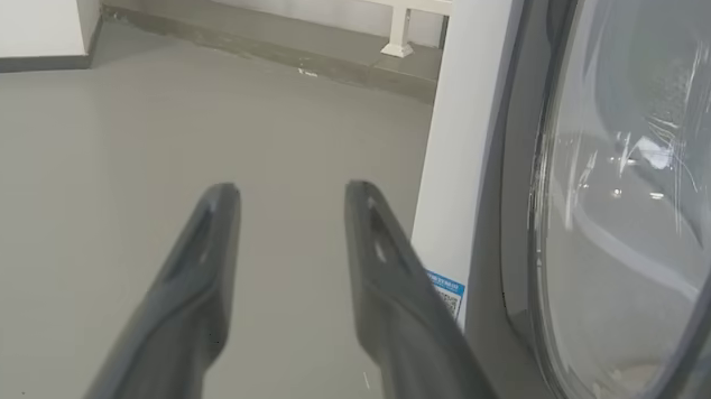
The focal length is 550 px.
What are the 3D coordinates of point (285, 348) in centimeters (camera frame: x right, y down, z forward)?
(-9.6, 19.7, 74.9)

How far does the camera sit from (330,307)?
821 mm

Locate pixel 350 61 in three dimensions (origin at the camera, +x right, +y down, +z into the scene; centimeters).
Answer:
(-1.6, -36.6, 143.3)

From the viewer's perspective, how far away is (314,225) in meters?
0.962

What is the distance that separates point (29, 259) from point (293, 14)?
1.134m

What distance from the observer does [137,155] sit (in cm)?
104.4

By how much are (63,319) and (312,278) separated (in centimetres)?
35.8

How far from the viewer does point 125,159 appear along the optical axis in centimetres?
102.4

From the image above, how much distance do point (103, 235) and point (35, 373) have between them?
25.8 cm

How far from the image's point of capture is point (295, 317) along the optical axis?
0.794 metres

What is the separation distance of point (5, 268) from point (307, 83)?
35.00 inches

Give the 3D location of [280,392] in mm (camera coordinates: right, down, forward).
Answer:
(-94, 237, 693)

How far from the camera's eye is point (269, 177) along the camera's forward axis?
105.9 centimetres

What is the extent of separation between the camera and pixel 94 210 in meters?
0.892

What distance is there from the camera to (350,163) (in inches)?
44.95

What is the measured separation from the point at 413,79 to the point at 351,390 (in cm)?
86.7

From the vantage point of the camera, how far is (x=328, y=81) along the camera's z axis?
1474 mm
